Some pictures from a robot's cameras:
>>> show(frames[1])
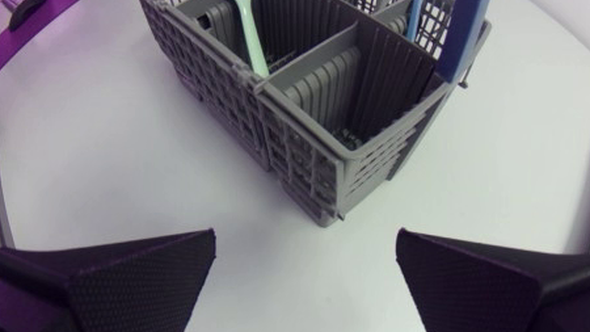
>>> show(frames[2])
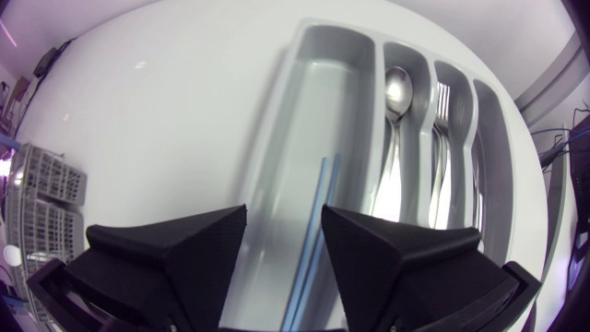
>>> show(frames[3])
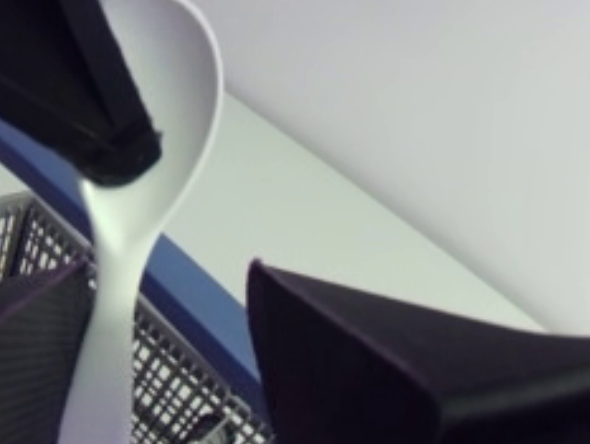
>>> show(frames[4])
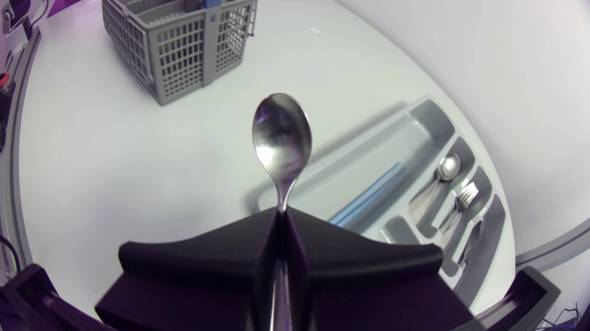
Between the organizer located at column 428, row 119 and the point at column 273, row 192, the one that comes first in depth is the point at column 273, row 192.
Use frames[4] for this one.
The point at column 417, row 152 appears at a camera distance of 342 mm.
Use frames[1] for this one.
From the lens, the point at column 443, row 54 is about 109 mm away.
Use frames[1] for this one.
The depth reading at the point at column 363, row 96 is 183 mm.
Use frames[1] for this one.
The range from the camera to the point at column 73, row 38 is 340 mm.
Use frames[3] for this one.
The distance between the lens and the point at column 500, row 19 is 610 mm.
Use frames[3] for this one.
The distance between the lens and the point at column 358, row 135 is 739 mm.
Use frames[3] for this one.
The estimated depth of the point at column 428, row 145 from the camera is 702 mm.
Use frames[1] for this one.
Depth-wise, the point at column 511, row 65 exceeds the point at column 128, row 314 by 246 mm.
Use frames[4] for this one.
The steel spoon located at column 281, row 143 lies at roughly 104 mm from the camera.
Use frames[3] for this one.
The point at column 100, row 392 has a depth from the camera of 136 mm.
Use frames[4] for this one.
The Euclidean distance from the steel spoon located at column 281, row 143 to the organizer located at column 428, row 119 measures 367 mm.
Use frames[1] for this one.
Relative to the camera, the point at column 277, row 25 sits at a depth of 208 mm.
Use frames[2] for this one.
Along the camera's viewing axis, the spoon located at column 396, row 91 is 200 mm out.
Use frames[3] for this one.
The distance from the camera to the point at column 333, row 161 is 767 mm.
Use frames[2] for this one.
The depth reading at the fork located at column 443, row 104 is 202 mm.
